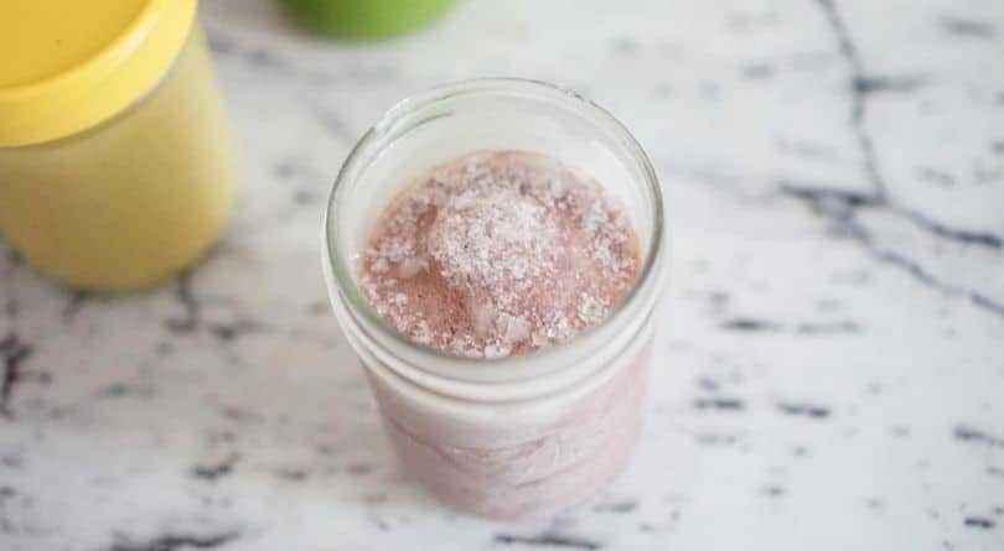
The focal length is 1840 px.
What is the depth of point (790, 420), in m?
0.491
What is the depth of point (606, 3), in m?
0.570
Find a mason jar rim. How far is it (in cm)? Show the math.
Position in the image: (459, 362)
Opposite edges: (330, 287), (657, 178)
Span in pixels = √((657 - 330)² + (287 - 178)²) = 345 px
Real span ≈ 8.0 cm
Distance = focal length × real span / span in pixels = 1840 × 8.0 / 345 = 42.7 cm
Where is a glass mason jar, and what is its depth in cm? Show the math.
Position in the image: (501, 399)
Opposite edges: (475, 83), (523, 514)
Span in pixels = √((523 - 475)² + (514 - 83)²) = 434 px
Real span ≈ 10.5 cm
Distance = focal length × real span / span in pixels = 1840 × 10.5 / 434 = 44.5 cm
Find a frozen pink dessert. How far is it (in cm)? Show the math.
Position in the image: (503, 305)
Opposite edges: (491, 154), (523, 515)
Span in pixels = √((523 - 491)² + (515 - 154)²) = 362 px
Real span ≈ 8.7 cm
Distance = focal length × real span / span in pixels = 1840 × 8.7 / 362 = 44.2 cm
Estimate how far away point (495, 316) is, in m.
0.430
